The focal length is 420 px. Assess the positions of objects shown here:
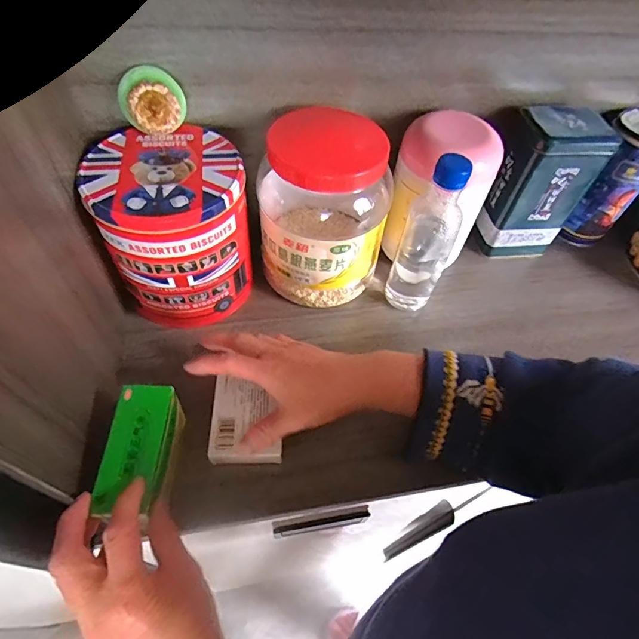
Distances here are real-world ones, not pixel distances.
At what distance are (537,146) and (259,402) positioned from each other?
0.393 m

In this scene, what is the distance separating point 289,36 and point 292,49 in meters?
0.012

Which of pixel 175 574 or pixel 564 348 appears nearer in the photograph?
pixel 175 574

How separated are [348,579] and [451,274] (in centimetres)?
95.3

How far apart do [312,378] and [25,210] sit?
0.809ft

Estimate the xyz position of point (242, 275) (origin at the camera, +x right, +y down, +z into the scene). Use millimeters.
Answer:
(-87, -50, 475)

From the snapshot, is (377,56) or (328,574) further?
(328,574)

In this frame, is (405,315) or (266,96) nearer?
(266,96)

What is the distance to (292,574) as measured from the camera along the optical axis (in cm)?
111.9

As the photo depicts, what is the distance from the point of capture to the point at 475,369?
0.354 meters

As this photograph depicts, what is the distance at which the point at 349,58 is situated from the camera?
416 millimetres

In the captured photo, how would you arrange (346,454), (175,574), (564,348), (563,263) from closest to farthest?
1. (175,574)
2. (346,454)
3. (564,348)
4. (563,263)

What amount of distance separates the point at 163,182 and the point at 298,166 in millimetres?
124

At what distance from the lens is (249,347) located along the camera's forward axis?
1.278ft

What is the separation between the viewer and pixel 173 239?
372 mm

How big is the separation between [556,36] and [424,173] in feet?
0.664

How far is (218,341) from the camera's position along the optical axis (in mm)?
402

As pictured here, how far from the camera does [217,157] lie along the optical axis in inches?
15.99

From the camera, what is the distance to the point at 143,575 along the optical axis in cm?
26.9

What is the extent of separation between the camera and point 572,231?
60.0cm

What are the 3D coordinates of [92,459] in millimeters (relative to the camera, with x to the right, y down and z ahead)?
(-188, 116, 344)

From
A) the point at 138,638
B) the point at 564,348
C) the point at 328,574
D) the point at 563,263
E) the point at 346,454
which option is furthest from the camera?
the point at 328,574

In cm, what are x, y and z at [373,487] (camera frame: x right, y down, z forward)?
(5.1, 16.0, 39.7)
